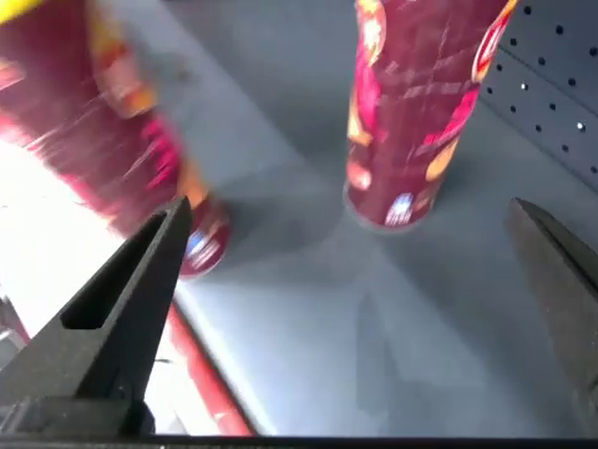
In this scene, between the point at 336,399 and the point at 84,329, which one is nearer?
the point at 84,329

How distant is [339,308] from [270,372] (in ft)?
0.191

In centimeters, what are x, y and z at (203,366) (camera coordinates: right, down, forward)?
(-6.0, 9.0, 26.0)

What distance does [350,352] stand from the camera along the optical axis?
0.254 m

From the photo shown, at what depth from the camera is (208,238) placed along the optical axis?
0.261 meters

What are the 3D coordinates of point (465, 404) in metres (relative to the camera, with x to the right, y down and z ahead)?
(0.098, 0.107, 0.238)

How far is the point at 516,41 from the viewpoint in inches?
11.48

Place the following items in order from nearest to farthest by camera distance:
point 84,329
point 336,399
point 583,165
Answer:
point 84,329 → point 336,399 → point 583,165

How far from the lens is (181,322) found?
271 mm

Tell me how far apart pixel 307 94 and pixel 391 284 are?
0.600 ft

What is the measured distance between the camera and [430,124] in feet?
0.614

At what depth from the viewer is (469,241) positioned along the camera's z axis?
0.284m

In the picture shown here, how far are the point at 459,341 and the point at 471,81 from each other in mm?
162

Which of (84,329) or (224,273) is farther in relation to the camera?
(224,273)

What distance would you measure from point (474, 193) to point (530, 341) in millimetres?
109

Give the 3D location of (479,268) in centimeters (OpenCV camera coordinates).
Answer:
(12.3, 3.0, 27.5)

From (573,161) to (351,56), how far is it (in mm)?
205

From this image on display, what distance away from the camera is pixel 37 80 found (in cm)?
11.5

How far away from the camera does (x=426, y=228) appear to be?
29.0cm

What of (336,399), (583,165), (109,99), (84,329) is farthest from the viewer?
(583,165)

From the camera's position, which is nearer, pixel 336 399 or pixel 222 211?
pixel 336 399

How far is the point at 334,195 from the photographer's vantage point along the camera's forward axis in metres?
0.306
